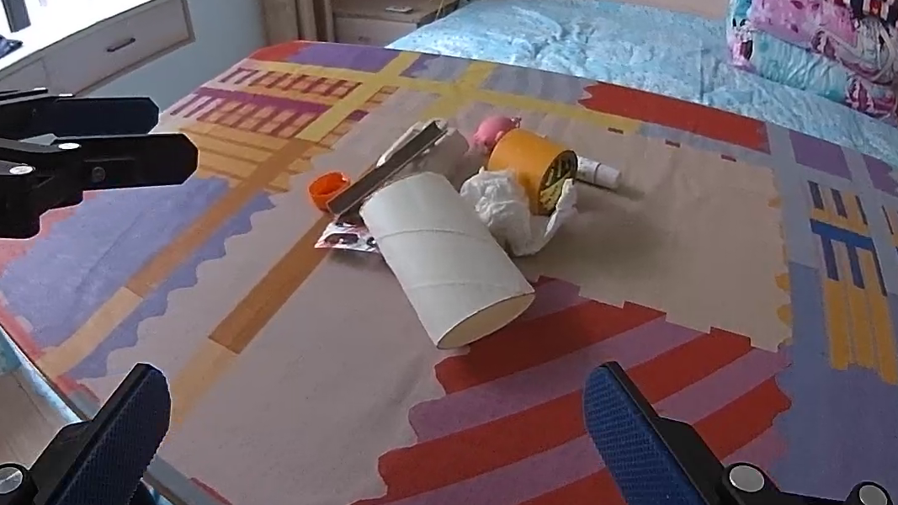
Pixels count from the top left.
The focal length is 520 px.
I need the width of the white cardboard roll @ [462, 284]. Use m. approximately 0.054 m
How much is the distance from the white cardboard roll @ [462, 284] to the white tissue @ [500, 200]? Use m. approximately 0.069 m
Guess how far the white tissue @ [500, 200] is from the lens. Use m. approximately 0.291 m
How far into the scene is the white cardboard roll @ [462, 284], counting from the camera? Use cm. approximately 24.5 cm
